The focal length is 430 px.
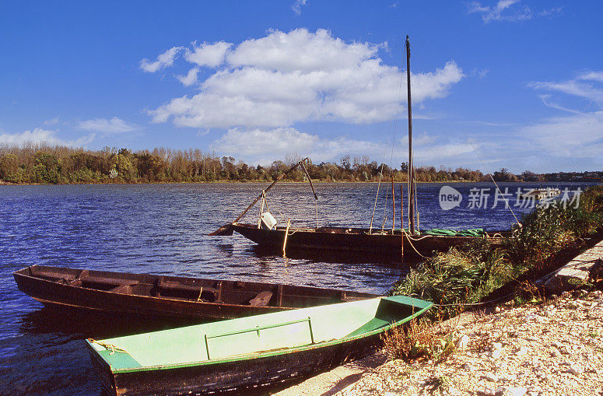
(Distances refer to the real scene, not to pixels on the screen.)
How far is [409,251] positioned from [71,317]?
50.9 ft

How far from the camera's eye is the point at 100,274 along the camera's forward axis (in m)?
14.0

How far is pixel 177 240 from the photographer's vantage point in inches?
1207

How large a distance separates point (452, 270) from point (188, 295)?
7.46 metres

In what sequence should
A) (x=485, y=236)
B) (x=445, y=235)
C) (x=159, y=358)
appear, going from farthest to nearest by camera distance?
1. (x=445, y=235)
2. (x=485, y=236)
3. (x=159, y=358)

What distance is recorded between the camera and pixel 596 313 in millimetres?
7405

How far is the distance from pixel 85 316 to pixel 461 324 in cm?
1084

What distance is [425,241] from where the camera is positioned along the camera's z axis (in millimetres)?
21486

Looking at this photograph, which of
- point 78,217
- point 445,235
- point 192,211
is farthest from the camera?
point 192,211

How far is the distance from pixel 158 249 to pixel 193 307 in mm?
16887

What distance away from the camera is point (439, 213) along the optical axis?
53.4m

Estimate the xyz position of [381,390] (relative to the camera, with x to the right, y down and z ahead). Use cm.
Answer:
(109, 262, 588)

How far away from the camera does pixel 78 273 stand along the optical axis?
1401 cm

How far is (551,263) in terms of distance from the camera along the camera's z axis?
450 inches

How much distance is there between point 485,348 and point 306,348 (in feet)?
9.68

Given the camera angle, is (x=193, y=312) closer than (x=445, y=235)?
Yes

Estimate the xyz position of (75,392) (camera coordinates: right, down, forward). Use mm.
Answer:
(-4663, 4023, 8904)

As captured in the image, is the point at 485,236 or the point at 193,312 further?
the point at 485,236

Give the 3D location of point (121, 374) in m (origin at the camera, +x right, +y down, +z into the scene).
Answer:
(-2.70, 2.65, 6.46)

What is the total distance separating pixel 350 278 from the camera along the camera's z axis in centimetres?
1930

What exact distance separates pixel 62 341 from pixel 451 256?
36.7 feet

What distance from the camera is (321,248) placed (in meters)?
24.9

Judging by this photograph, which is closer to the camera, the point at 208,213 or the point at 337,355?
the point at 337,355
